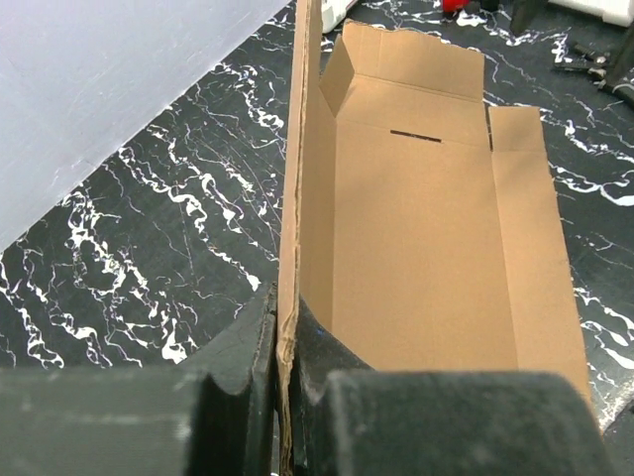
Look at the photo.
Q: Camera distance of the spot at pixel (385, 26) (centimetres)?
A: 66
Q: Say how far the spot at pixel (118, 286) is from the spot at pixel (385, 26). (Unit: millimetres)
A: 548
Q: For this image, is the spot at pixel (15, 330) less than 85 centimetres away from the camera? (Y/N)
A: Y
